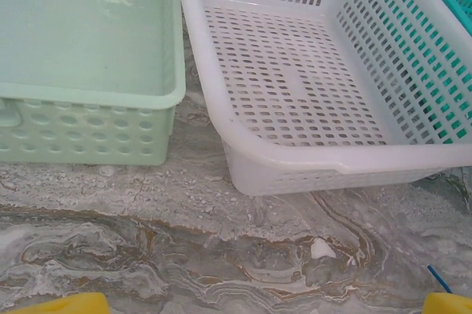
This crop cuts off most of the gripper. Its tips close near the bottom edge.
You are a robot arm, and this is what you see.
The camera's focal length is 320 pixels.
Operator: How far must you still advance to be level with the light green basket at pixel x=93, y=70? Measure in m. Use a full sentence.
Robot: Only counting the approach direction, the light green basket at pixel x=93, y=70 is forward of the fingertip plane by 0.229 metres.
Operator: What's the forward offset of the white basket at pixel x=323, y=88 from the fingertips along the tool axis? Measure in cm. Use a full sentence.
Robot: Measured along the approach axis, the fingertips are short of the white basket at pixel x=323, y=88 by 30.3 centimetres.
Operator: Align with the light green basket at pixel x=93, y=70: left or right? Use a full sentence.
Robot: To grasp the light green basket at pixel x=93, y=70, the jaws have to slide left.
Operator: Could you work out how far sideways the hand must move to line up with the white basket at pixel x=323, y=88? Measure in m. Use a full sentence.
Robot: In the left-right direction, the white basket at pixel x=323, y=88 is displaced from the claw by 0.066 metres right.
